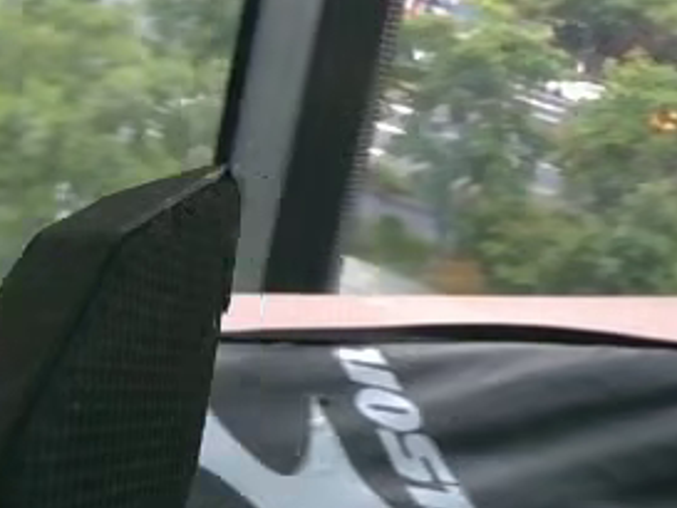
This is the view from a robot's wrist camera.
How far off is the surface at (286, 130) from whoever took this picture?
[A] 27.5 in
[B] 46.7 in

[A]

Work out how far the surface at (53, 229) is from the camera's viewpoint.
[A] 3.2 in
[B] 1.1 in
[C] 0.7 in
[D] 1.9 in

[A]

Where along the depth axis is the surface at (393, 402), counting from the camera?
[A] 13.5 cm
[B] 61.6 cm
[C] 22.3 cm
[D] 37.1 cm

[D]

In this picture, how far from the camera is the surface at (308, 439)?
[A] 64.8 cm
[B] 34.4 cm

[B]

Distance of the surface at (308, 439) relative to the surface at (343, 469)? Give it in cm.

1.8 cm.

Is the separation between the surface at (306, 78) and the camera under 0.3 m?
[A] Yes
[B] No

[B]

